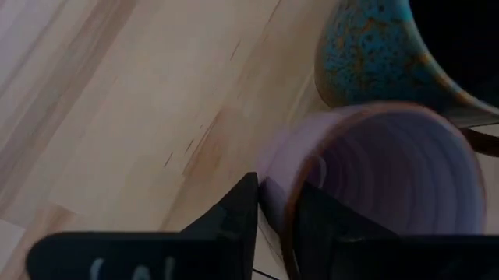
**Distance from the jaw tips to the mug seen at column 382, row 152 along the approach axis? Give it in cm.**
Around 2.1 cm forward.

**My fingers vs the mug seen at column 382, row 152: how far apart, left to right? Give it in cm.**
For the mug seen at column 382, row 152: 5.6 cm right.

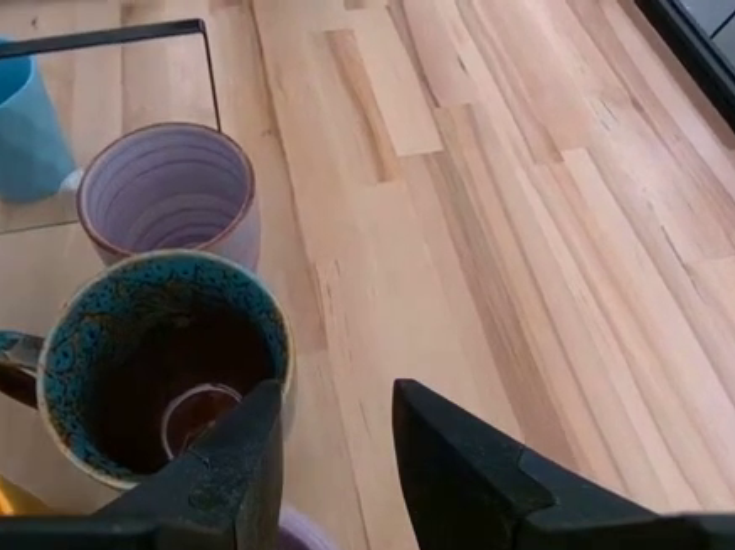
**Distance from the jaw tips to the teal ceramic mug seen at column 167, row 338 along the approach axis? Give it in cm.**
Around 15.2 cm forward.

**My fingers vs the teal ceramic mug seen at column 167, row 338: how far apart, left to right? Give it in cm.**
For the teal ceramic mug seen at column 167, row 338: 7.2 cm left.

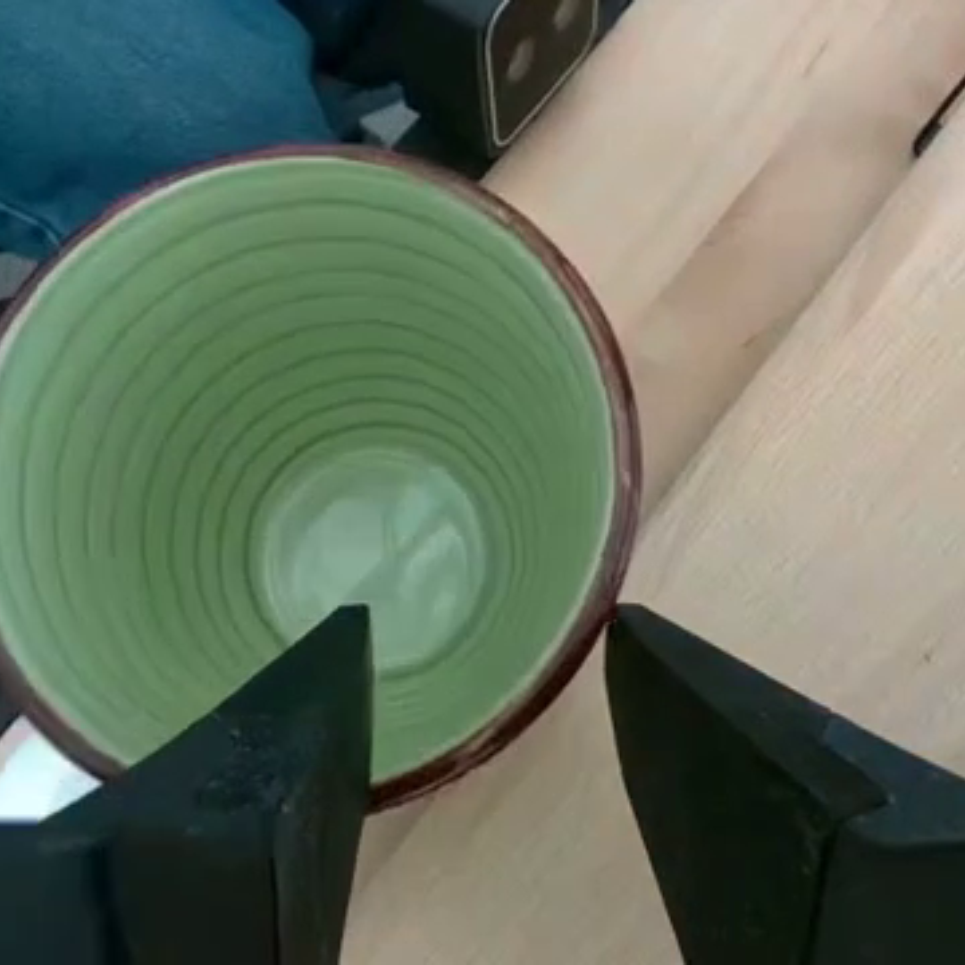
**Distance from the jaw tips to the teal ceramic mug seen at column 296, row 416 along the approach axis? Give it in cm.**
Around 5.1 cm forward.

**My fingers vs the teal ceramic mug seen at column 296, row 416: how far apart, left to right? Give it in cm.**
For the teal ceramic mug seen at column 296, row 416: 3.1 cm left.

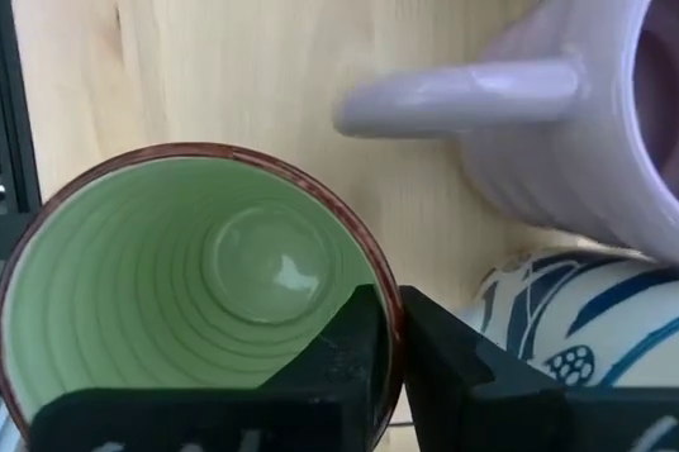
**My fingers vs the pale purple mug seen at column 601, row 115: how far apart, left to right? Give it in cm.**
For the pale purple mug seen at column 601, row 115: 3.6 cm right.

